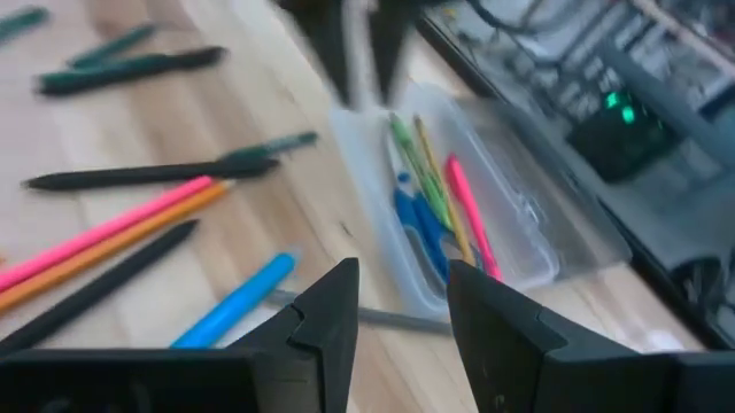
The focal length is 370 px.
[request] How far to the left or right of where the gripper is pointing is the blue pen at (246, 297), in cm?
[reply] Something like 7.8 cm left.
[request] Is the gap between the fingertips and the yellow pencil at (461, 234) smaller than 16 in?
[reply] Yes
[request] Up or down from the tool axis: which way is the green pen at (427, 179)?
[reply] To aim directly at the green pen at (427, 179), the end effector must shift, in its own frame, down.
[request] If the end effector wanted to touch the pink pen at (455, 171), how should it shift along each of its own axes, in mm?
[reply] The hand-frame displacement from the fingertips to the pink pen at (455, 171) is 70 mm right, 33 mm down and 241 mm forward.
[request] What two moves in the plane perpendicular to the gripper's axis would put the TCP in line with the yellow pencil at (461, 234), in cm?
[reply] Move the gripper 6.5 cm right and 7.1 cm down.
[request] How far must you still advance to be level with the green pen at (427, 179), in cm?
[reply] About 22.1 cm, forward only.
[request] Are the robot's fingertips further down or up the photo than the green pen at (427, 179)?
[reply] The robot's fingertips are further down in the photo.
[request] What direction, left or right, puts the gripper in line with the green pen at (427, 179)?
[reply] Looks like right.
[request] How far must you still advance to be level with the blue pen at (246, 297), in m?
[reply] About 0.079 m.
